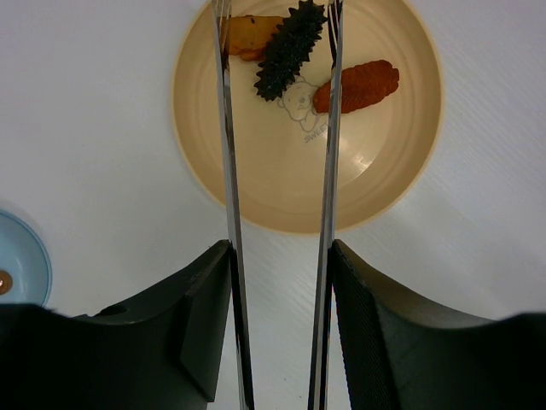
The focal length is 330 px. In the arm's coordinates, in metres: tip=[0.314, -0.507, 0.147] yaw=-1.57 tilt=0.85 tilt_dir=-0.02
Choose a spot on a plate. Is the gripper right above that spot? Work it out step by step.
Plate: pixel (387, 138)
Where the gripper would land: (278, 228)
Offset right in the picture ~ 0.088 m
Offset up in the picture ~ 0.069 m
Picture right, in the arm's axes = (cos(yaw), sin(yaw)) = (cos(-1.57), sin(-1.57)) = (0.001, -1.000)
Picture up, in the arm's axes = (-sin(yaw), cos(yaw)) = (1.000, 0.001)
Move = offset right * picture right + offset up * picture up = 0.088 * (0.001, -1.000) + 0.069 * (1.000, 0.001) = (0.069, -0.088) m
Goal = tip + move = (0.314, -0.507) + (0.069, -0.088) = (0.383, -0.595) m
Distance to move = sqrt(0.069**2 + (-0.088)**2) = 0.112 m
Lined up (within 0.02 m)? 0.112 >= 0.02, so no
